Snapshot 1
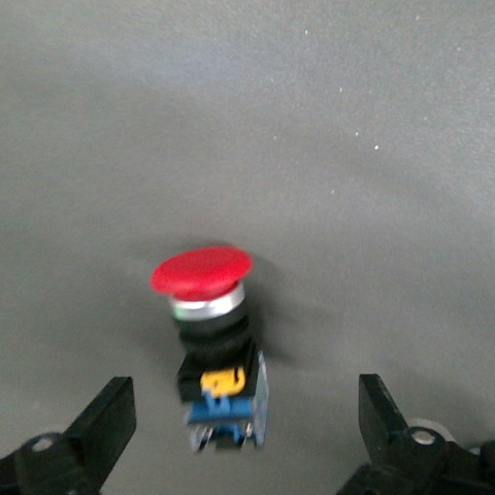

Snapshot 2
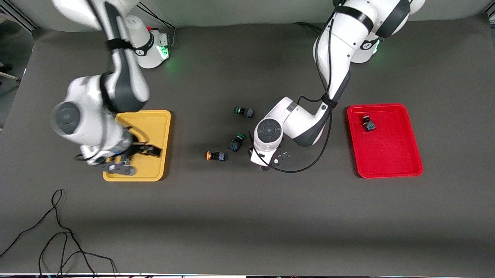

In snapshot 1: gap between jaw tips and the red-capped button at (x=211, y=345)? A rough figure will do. Approx. 3 centimeters.
